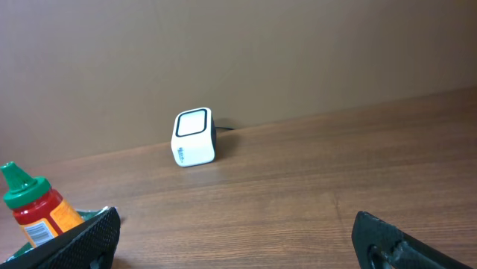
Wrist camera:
**Question:** Left or right: which way must the jaws travel to line up with the scanner? Tell me briefly.
**Answer:** The scanner? left.

**Question:** is the gripper right of the sauce bottle
Yes or no?
**Answer:** yes

**Question:** how far ahead of the gripper tips is the sauce bottle along its axis
No need to be exact. Tell me briefly.
**Answer:** 0.13 m along the approach axis.

**Question:** How far ahead, along the approach direction, is the scanner from the gripper fingers? No need to be exact. Tell me briefly.
**Answer:** Approx. 0.39 m.

